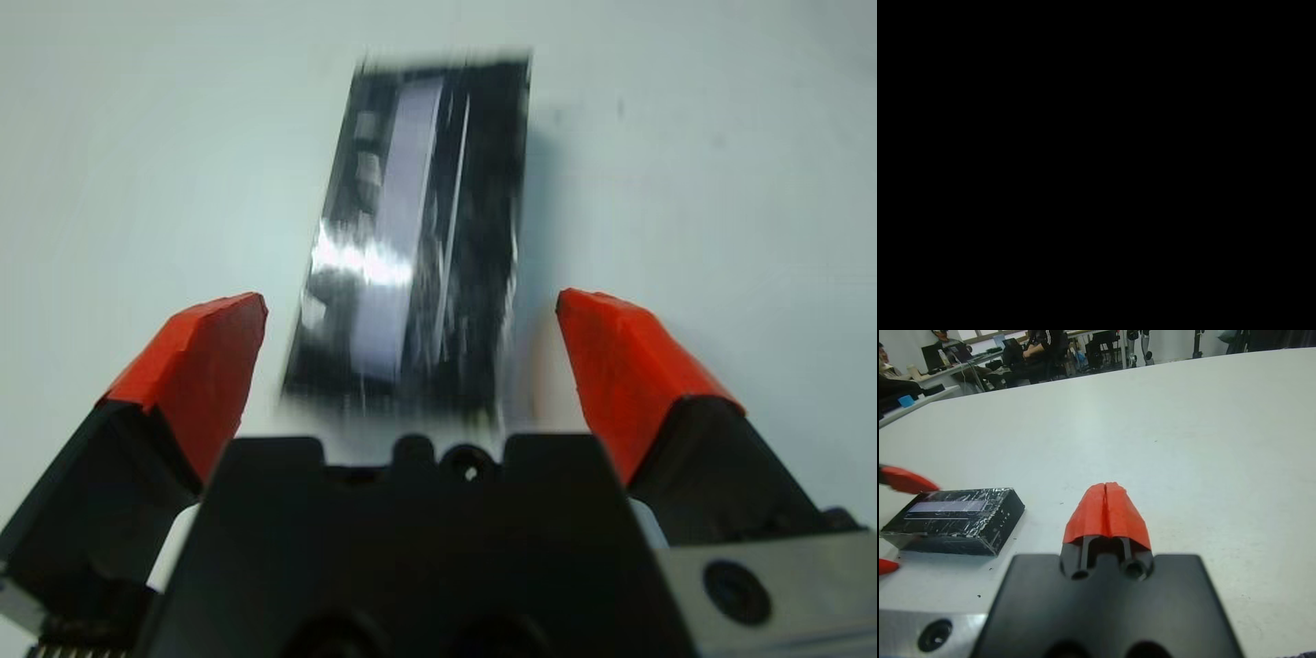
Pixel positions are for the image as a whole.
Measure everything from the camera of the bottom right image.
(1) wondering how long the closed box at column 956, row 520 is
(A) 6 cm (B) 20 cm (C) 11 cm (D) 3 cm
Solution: (C) 11 cm
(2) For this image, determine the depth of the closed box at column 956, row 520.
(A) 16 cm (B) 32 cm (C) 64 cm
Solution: (A) 16 cm
